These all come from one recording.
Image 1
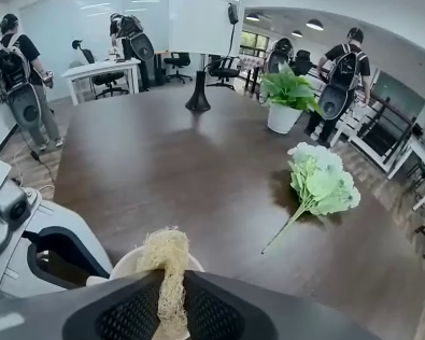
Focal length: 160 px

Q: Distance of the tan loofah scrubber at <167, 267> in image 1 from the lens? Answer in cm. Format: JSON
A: {"value_cm": 9}
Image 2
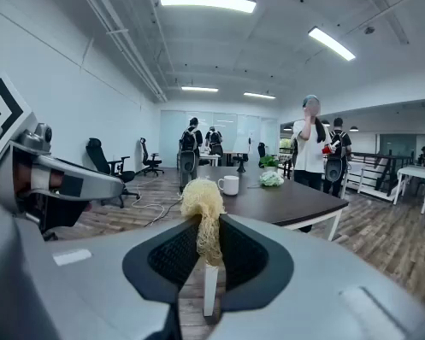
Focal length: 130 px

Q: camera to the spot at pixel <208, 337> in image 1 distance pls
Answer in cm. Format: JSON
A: {"value_cm": 6}
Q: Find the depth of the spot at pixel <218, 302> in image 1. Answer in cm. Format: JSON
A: {"value_cm": 6}
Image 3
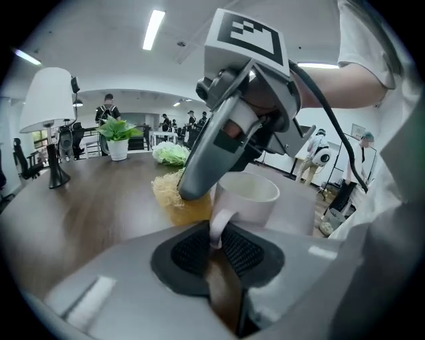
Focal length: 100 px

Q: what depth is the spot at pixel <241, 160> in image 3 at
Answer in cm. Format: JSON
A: {"value_cm": 14}
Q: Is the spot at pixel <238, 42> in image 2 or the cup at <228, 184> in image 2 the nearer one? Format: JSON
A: {"value": "cup at <228, 184> in image 2"}
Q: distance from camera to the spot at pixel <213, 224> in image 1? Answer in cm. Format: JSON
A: {"value_cm": 25}
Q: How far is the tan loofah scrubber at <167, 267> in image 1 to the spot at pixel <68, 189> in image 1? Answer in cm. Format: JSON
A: {"value_cm": 30}
